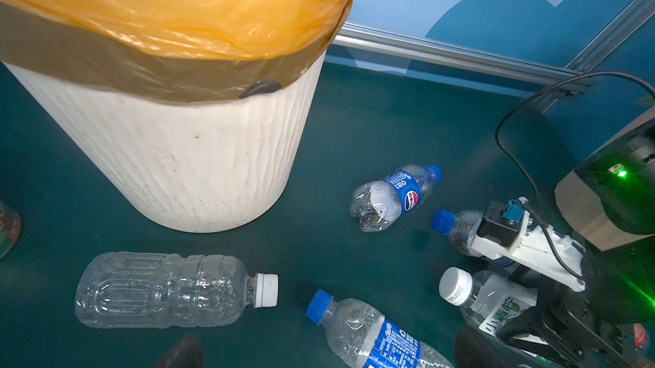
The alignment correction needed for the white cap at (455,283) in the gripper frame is 156 mm right and 139 mm down.
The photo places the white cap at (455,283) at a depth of 300 mm.
